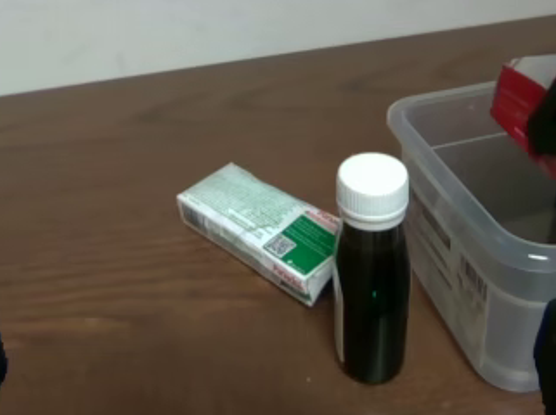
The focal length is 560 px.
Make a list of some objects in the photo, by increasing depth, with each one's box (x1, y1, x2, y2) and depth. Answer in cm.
dark bottle with white cap: [334, 154, 411, 384]; 23.8 cm
white and green box: [177, 164, 339, 306]; 32.4 cm

